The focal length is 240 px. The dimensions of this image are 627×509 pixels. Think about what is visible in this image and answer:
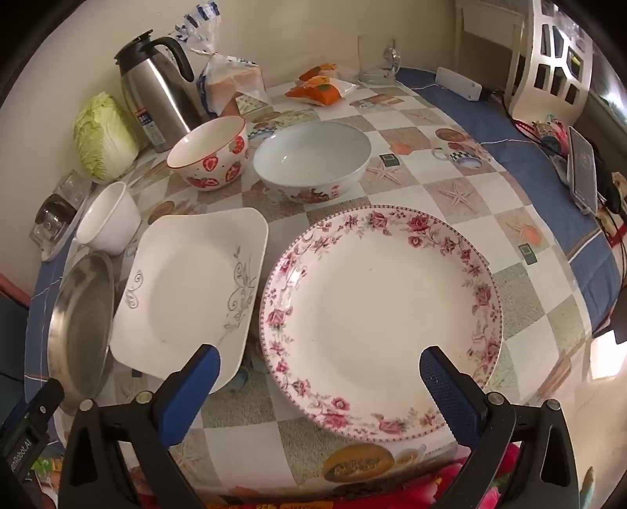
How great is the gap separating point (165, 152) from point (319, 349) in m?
0.489

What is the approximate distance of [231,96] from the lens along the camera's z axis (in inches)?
12.59

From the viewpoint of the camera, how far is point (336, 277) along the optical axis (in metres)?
0.195

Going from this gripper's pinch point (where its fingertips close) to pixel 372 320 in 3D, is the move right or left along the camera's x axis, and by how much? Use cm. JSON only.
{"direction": "right", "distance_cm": 4.0}

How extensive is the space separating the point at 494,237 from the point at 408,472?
23.0 centimetres

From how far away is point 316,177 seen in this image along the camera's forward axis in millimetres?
242

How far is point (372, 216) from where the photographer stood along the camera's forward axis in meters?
0.196

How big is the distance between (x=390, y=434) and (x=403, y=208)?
0.560 ft

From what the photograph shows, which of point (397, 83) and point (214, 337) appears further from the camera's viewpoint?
point (397, 83)

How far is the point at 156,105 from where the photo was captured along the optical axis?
289 millimetres

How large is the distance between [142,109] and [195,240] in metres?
0.350

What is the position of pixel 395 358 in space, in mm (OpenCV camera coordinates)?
(56, 60, 162)

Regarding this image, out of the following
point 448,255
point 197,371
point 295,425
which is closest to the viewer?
point 197,371

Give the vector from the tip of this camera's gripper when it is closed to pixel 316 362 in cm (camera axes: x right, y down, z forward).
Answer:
(-0.2, 2.6, 3.7)

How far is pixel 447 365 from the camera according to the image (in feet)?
0.268

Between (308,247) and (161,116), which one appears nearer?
(308,247)

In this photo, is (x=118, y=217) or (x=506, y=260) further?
(x=118, y=217)

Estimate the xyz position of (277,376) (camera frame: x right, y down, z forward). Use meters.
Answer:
(-0.026, 0.065, 0.144)

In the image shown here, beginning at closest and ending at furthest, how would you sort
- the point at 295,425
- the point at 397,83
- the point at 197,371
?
the point at 197,371
the point at 295,425
the point at 397,83

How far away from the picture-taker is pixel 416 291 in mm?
181

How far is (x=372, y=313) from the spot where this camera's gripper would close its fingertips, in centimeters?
6.5

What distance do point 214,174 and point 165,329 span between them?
17.8 cm

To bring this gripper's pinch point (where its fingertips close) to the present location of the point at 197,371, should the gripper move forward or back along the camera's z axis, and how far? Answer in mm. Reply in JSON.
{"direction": "back", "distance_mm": 48}

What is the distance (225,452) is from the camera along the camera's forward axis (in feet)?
0.478

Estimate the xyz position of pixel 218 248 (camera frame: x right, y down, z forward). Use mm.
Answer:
(-97, -28, 222)

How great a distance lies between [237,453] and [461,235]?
0.251 m

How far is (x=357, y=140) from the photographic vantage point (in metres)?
0.212
